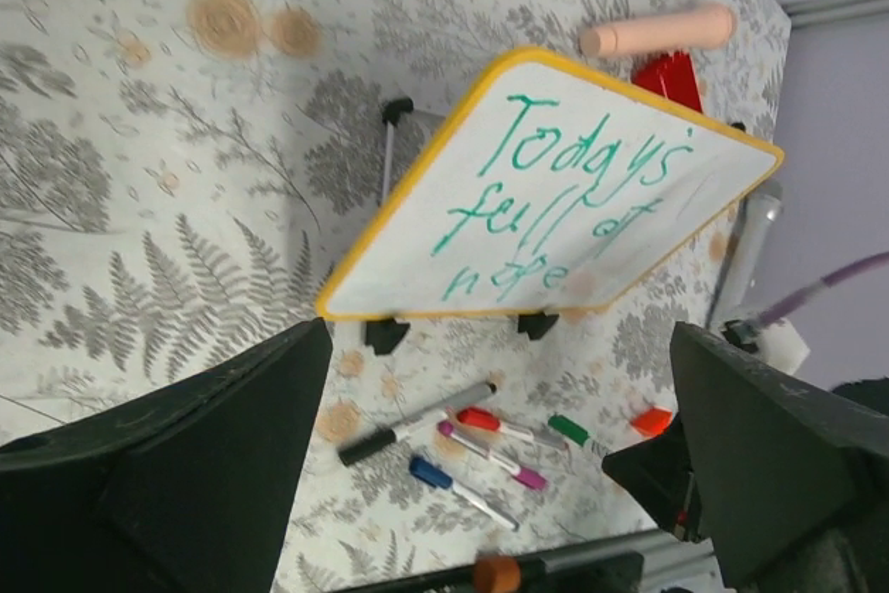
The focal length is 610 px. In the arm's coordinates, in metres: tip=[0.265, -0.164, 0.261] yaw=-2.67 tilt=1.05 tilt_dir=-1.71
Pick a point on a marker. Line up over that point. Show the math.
Marker: pixel (425, 471)
Going straight down, the gripper lands at: (171, 267)
Gap right in the picture ≈ 0.165 m
Gap up in the picture ≈ -0.163 m
Picture right, in the arm's axes = (cos(yaw), sin(yaw)) = (cos(-2.67), sin(-2.67)) = (-0.891, -0.454)
Picture up, in the arm's axes = (-sin(yaw), cos(yaw)) = (0.454, -0.891)
Move = gap right * picture right + gap up * picture up = 0.165 * (-0.891, -0.454) + (-0.163) * (0.454, -0.891) = (-0.221, 0.070) m
Target = tip + move = (0.265, -0.164) + (-0.221, 0.070) = (0.044, -0.094) m
Distance to move = sqrt((-0.221)^2 + 0.070^2) = 0.232 m
Lined up already (within 0.02 m)? 0.232 >= 0.02, so no
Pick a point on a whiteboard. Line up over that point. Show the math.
Whiteboard: pixel (571, 176)
Going straight down, the gripper lands at: (171, 267)
Gap right in the picture ≈ 0.174 m
Gap up in the picture ≈ 0.050 m
Picture right, in the arm's axes = (cos(yaw), sin(yaw)) = (cos(-2.67), sin(-2.67)) = (-0.891, -0.454)
Picture up, in the arm's axes = (-sin(yaw), cos(yaw)) = (0.454, -0.891)
Move = gap right * picture right + gap up * picture up = 0.174 * (-0.891, -0.454) + 0.050 * (0.454, -0.891) = (-0.132, -0.124) m
Target = tip + move = (0.265, -0.164) + (-0.132, -0.124) = (0.133, -0.288) m
Distance to move = sqrt((-0.132)^2 + (-0.124)^2) = 0.181 m
Lined up already (within 0.02 m)? 0.181 >= 0.02, so no
